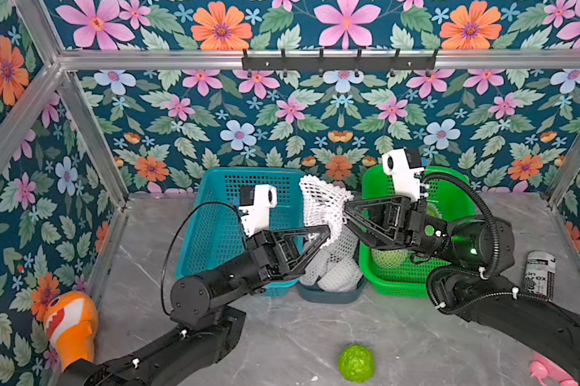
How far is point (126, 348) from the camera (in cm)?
94.8
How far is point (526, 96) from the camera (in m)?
1.03
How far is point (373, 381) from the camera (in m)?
0.90
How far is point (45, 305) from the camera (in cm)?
93.6
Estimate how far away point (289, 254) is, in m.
0.62
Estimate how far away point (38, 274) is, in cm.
92.7
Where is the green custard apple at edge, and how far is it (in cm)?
(356, 364), 86.6 cm
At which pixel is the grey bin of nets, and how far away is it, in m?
(307, 293), 1.011 m
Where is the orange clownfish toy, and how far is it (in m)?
(72, 316), 0.907 m
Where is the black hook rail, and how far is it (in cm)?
(284, 62), 94.0 cm
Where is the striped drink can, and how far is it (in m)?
(541, 264), 1.044 m
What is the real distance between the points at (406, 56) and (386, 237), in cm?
52.6
